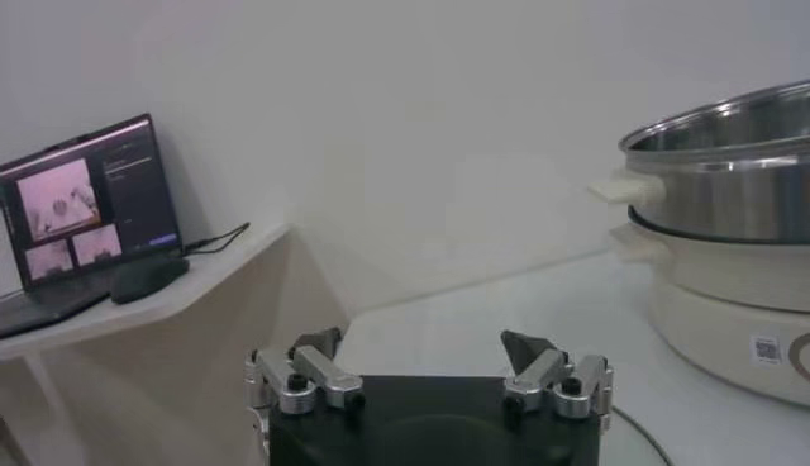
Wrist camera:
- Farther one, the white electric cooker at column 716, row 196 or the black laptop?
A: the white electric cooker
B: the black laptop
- B
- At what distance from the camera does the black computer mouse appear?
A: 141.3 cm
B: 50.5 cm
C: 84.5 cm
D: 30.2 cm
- B
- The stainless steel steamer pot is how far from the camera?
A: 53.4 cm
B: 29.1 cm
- B
